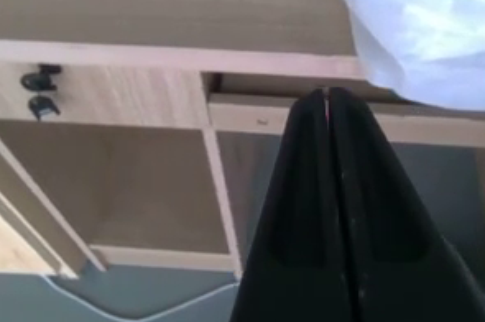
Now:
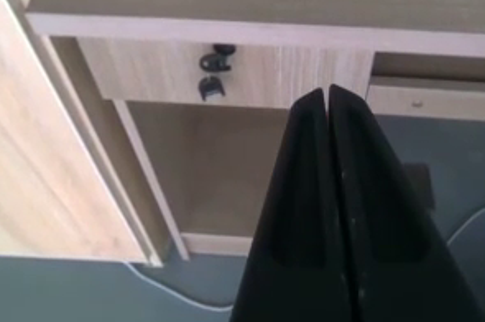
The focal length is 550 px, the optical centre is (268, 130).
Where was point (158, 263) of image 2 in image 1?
[73, 275]
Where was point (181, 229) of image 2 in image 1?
[87, 241]
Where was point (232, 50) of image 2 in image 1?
[58, 69]
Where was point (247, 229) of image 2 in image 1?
[157, 240]
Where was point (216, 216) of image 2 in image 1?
[126, 227]
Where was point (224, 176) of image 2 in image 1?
[138, 187]
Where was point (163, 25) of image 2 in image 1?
out of view
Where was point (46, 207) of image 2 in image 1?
out of view
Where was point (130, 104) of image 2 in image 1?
out of view
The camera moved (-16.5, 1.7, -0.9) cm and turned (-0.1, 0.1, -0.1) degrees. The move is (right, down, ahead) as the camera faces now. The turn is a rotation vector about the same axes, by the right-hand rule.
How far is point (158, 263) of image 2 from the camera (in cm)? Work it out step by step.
Same point in image 1: (73, 275)
Lens distortion: small
With the camera's turn undone = (73, 275) rotated by (0.1, -0.1, 0.1) degrees = (72, 274)
Parallax in x = 72 − 158 = -86 px
Pixels from centre = 72 − 268 = -196 px
Depth = (focal length × move right − pixels from centre × move ahead) ÷ parallax = (550 × (-16.5) − (-196) × (-0.9)) ÷ (-86) = (-9075 − 176.4) ÷ (-86) = -9251.4 ÷ (-86) = 107.6 cm
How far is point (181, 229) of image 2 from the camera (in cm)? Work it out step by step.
Same point in image 1: (87, 241)
Lens distortion: small
With the camera's turn undone = (87, 241) rotated by (0.1, -0.1, 0.1) degrees = (86, 240)
Parallax in x = 86 − 181 = -95 px
Pixels from centre = 86 − 268 = -182 px
Depth = (focal length × move right − pixels from centre × move ahead) ÷ parallax = (550 × (-16.5) − (-182) × (-0.9)) ÷ (-95) = (-9075 − 163.8) ÷ (-95) = -9238.8 ÷ (-95) = 97.3 cm
